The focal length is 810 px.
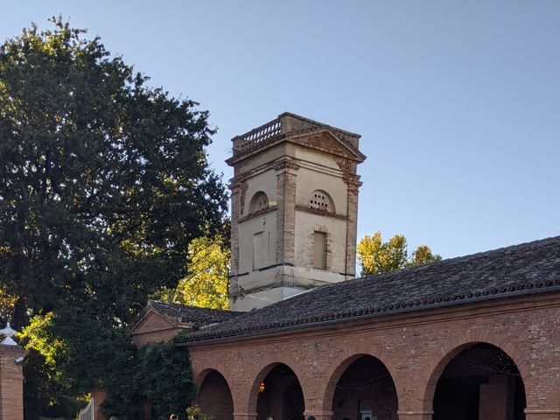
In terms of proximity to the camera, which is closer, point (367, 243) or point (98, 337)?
point (98, 337)

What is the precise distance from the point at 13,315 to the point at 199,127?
34.7 feet

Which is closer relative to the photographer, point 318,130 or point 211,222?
point 318,130

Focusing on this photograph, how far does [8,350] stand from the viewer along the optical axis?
17.4m

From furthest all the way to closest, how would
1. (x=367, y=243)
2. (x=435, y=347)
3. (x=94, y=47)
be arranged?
(x=367, y=243)
(x=94, y=47)
(x=435, y=347)

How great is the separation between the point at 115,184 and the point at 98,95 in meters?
3.39

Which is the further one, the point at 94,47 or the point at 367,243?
the point at 367,243

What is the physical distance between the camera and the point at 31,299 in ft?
93.8

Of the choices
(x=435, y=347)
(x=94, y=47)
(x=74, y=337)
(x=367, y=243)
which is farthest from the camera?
(x=367, y=243)

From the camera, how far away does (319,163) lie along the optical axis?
1147 inches

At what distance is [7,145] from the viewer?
27922mm

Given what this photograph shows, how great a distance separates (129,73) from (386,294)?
17.3m

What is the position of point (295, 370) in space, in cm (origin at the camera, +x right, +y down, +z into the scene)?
(39, 405, 2048)

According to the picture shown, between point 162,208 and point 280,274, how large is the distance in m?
7.69

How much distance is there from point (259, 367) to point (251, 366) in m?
0.38

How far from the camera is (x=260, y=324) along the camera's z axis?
21.3m

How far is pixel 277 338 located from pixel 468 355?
495 centimetres

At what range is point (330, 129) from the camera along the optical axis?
2923cm

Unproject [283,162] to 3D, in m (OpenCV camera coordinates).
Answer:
(0.14, -1.66, 28.25)

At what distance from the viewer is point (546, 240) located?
19016 millimetres

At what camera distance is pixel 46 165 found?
2967 centimetres

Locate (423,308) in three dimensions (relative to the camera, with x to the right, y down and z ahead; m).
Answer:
(2.96, 2.02, 16.69)

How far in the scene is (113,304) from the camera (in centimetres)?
2961
